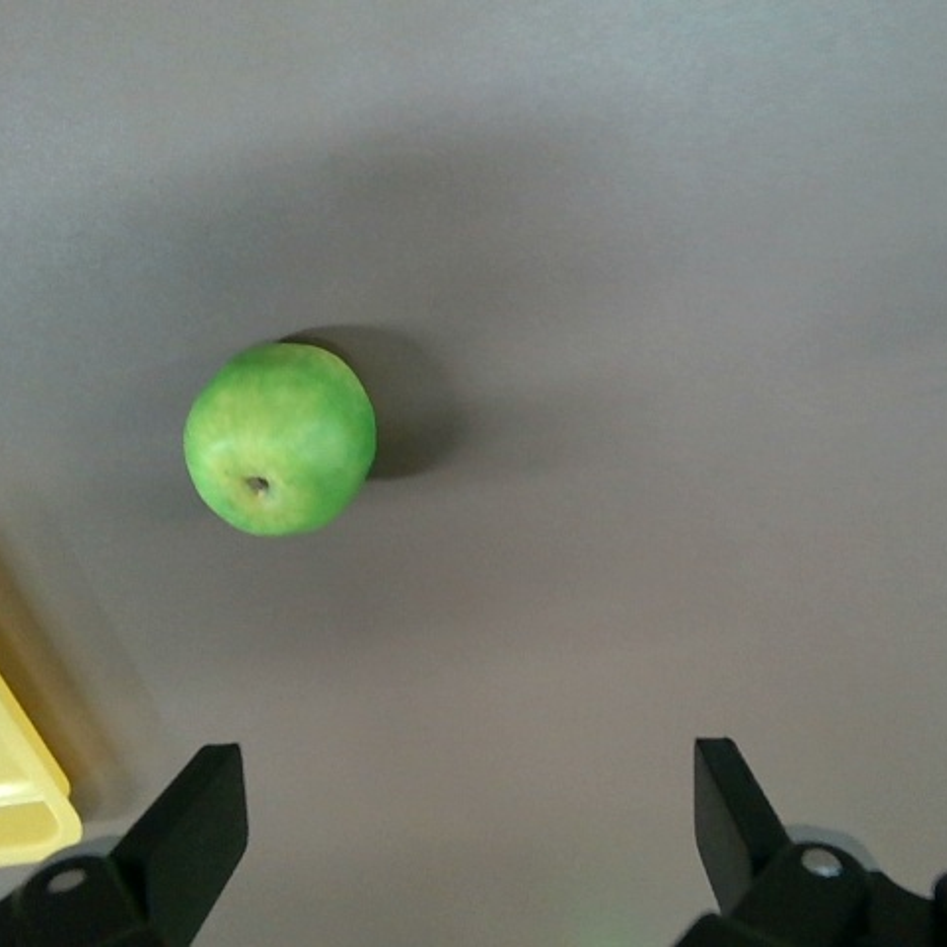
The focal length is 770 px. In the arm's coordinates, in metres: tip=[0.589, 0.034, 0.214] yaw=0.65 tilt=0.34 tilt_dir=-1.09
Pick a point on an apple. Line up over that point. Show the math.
Apple: at (283, 425)
Going straight down, the gripper lands at: (521, 400)
Offset right in the picture: about -0.091 m
Offset up in the picture: about 0.013 m (as if seen from straight overhead; perspective puts the point's pixel below the landing spot)
Picture right, in the arm's axes = (cos(yaw), sin(yaw)) = (cos(0.65), sin(0.65)) = (0.796, 0.605)
Picture up, in the arm's axes = (-sin(yaw), cos(yaw)) = (-0.605, 0.796)
Move = offset right * picture right + offset up * picture up = -0.091 * (0.796, 0.605) + 0.013 * (-0.605, 0.796) = (-0.080, -0.045) m
Goal = tip + move = (0.589, 0.034) + (-0.080, -0.045) = (0.509, -0.011) m
Distance to move = sqrt((-0.080)^2 + (-0.045)^2) = 0.092 m
Lined up to begin with (within 0.02 m)? 0.092 >= 0.02, so no
